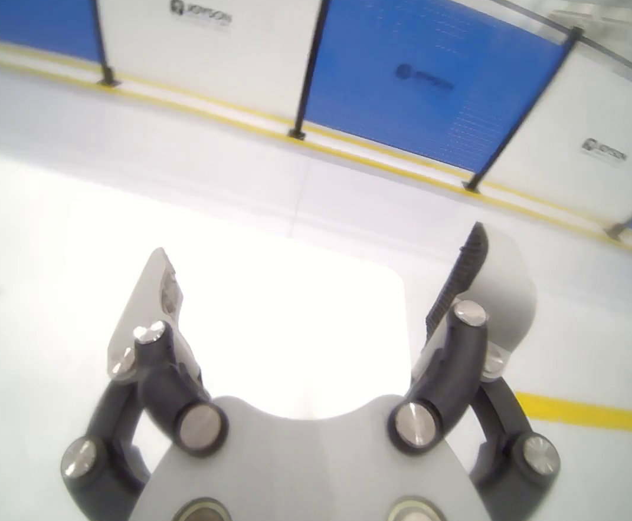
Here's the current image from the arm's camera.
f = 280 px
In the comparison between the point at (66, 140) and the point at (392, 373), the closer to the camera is the point at (392, 373).
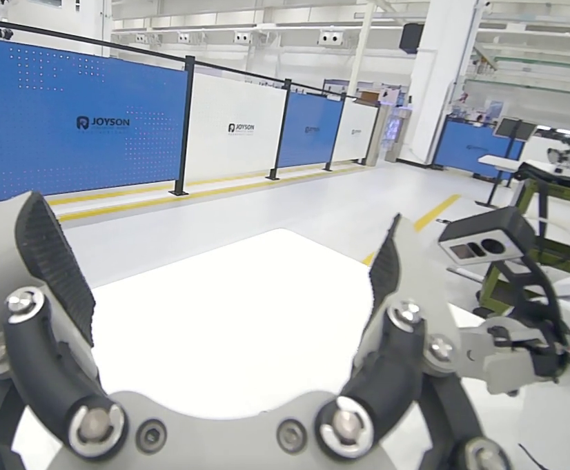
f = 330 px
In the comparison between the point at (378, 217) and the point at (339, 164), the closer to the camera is the point at (378, 217).
